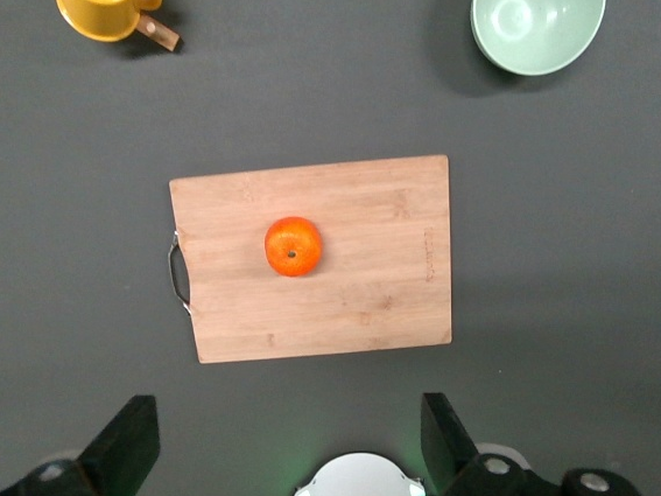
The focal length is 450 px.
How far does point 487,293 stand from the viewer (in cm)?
58.0

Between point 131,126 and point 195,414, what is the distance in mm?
382

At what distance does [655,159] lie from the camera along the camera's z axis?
0.549 meters

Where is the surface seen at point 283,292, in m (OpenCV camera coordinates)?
(-0.058, 0.055, 0.562)

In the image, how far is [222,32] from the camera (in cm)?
50.4

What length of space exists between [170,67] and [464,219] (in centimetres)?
39.0

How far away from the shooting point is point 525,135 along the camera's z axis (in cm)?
53.8

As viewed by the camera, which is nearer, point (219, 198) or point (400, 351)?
point (219, 198)

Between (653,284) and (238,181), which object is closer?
(238,181)

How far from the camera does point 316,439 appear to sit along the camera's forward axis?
0.619 metres

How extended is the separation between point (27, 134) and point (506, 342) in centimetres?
64.6

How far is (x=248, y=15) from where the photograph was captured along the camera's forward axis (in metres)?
0.501

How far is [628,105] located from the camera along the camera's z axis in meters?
0.535

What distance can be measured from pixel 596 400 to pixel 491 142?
0.383 metres

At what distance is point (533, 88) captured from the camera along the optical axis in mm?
527

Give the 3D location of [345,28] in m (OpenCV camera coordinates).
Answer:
(0.017, -0.246, 0.507)

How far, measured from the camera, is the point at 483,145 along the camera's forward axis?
53.9 cm

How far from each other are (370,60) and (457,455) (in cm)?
48.1

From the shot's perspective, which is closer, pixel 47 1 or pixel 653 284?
pixel 47 1

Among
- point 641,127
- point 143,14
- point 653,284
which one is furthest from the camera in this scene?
point 653,284

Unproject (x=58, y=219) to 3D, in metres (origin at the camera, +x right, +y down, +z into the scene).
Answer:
(-0.334, -0.034, 0.543)

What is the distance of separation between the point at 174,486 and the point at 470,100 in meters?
0.646

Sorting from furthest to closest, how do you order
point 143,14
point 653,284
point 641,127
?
point 653,284 > point 641,127 > point 143,14
